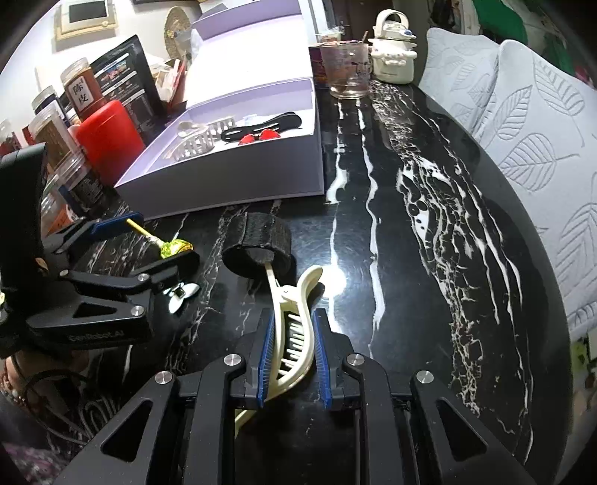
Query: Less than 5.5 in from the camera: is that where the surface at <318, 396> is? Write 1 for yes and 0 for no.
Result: 1
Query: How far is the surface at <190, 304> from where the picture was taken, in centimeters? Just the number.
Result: 15.6
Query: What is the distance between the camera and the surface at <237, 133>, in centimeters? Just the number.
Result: 27.7
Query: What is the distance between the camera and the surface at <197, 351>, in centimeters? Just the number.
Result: 13.4
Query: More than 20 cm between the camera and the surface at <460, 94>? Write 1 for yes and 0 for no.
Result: 1
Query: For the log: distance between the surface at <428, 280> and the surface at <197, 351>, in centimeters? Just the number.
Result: 16.0
